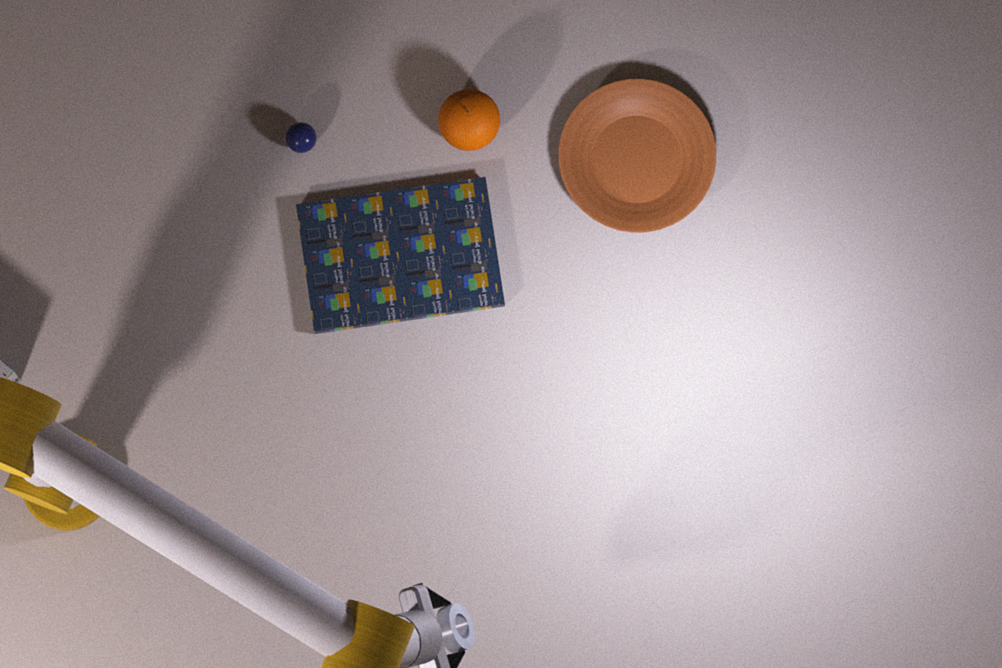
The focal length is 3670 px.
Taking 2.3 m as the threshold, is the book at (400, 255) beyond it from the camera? yep
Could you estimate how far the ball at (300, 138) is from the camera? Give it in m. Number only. 4.65
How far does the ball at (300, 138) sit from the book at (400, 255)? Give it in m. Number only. 0.20
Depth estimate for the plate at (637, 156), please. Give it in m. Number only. 4.69
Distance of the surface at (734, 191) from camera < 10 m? yep
